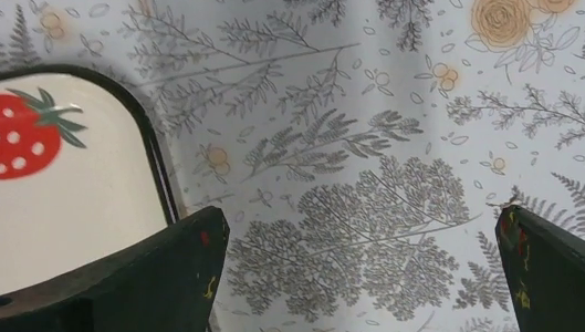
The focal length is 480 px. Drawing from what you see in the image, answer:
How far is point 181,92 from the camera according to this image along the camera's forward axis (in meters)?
0.276

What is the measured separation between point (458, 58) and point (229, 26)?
137 mm

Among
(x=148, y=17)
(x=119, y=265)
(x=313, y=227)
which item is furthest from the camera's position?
(x=313, y=227)

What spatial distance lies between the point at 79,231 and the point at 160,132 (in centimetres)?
7.1

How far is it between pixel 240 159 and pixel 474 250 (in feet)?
0.529

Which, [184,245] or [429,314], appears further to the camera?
[429,314]

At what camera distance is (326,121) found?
28.4cm

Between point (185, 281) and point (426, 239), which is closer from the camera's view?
point (185, 281)

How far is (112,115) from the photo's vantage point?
0.274m

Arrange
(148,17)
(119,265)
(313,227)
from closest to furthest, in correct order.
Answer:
1. (119,265)
2. (148,17)
3. (313,227)

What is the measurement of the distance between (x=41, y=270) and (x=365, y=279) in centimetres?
18.3

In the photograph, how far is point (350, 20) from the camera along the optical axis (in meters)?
0.275

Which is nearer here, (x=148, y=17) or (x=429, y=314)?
(x=148, y=17)

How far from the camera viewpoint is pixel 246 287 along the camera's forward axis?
0.969 feet

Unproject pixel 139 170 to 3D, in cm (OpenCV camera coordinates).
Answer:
(-8.3, 0.3, 27.9)

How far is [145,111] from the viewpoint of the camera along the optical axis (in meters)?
0.275

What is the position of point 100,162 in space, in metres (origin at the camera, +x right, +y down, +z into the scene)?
(-0.103, -0.002, 0.278)

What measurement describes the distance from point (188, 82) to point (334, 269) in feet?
0.460

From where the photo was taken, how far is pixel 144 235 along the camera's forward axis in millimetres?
285

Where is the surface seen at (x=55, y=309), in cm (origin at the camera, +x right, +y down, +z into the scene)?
(-3.5, 2.2, 7.8)

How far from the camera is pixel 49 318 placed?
74mm

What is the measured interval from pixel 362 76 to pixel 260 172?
82mm

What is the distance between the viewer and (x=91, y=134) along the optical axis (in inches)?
10.84
